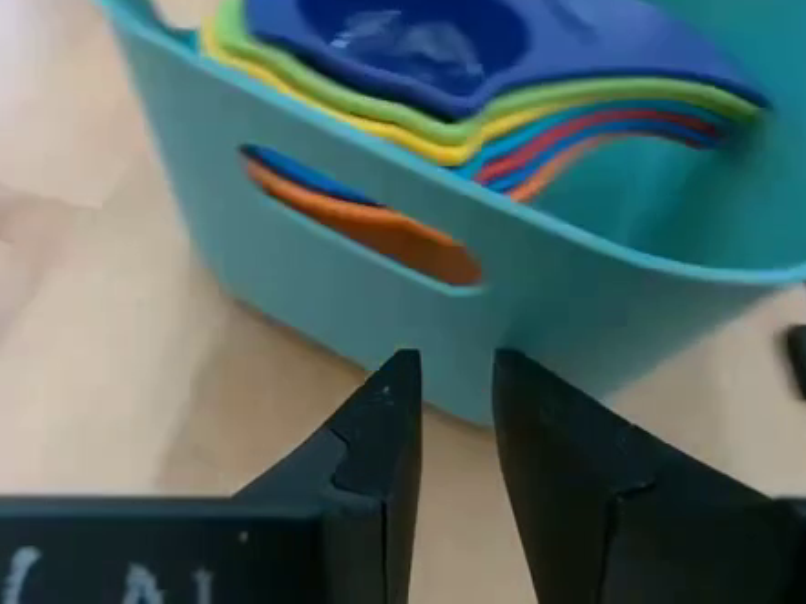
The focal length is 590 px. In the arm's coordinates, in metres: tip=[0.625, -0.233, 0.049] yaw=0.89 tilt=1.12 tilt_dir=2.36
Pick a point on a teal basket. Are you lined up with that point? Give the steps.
Teal basket: at (688, 230)
Spot straight below the gripper: (453, 384)
Offset right in the image ≈ 0.061 m
Offset up in the image ≈ 0.048 m
Image right, in the arm's axes = (cos(yaw), sin(yaw)) = (cos(0.89), sin(0.89)) = (0.629, 0.777)
Image up, in the arm's axes = (-sin(yaw), cos(yaw)) = (-0.777, 0.629)
Move = offset right * image right + offset up * image up = 0.061 * (0.629, 0.777) + 0.048 * (-0.777, 0.629) = (0.001, 0.078) m
New position = tip + move = (0.625, -0.233) + (0.001, 0.078) = (0.626, -0.155) m
Distance to move = sqrt(0.001^2 + 0.078^2) = 0.078 m
Lined up (within 0.02 m)? 0.078 >= 0.02, so no
